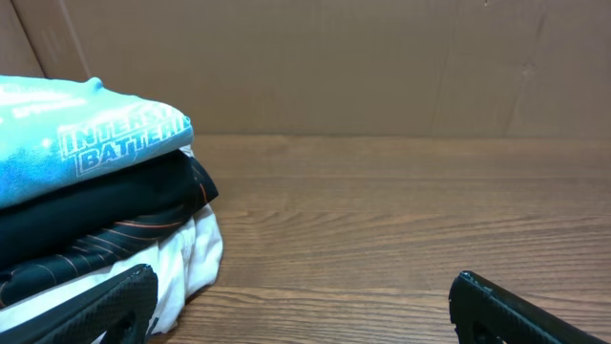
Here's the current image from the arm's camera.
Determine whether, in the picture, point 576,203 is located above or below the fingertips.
Above.

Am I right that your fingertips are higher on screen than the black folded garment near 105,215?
No.

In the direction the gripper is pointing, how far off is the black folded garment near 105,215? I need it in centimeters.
About 13.0 centimeters.

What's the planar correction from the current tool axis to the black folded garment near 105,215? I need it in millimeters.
156 millimeters left, then 63 millimeters down.

